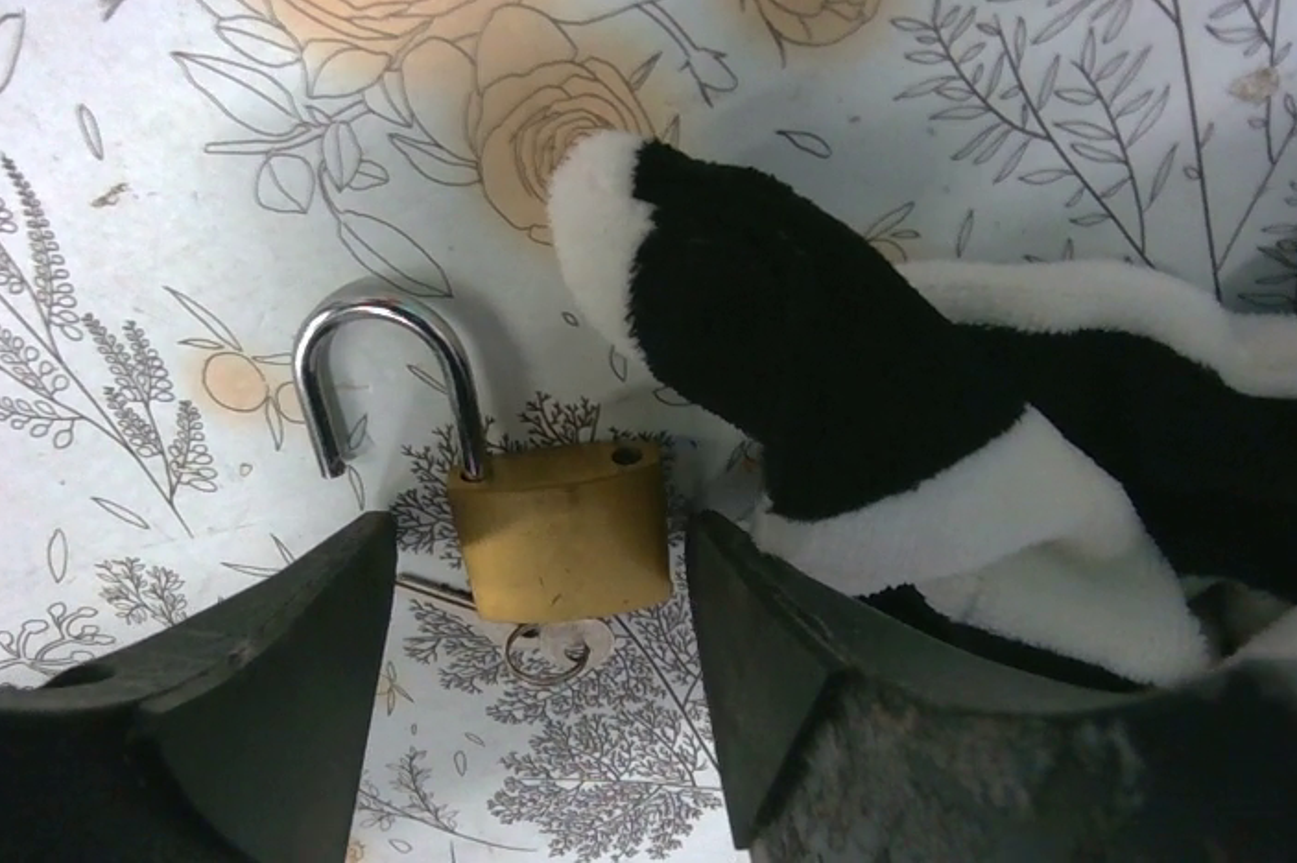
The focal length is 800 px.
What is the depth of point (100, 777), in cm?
5.3
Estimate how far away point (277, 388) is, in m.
0.136
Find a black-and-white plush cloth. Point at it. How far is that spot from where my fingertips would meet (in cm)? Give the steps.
Where the fingertips would meet: pixel (538, 528), depth ≈ 14.9 cm
Black-and-white plush cloth: pixel (897, 384), depth ≈ 10.3 cm
Forward = object depth − fingertip depth = 10.3 − 14.9 = -4.6 cm
Right of the fingertips ≈ 4.7 cm
Down from the fingertips ≈ -2.4 cm
Distance = √(forward² + right² + down²) = √((-4.6)² + 4.7² + (-2.4)²) = 7.0 cm
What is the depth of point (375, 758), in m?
0.189
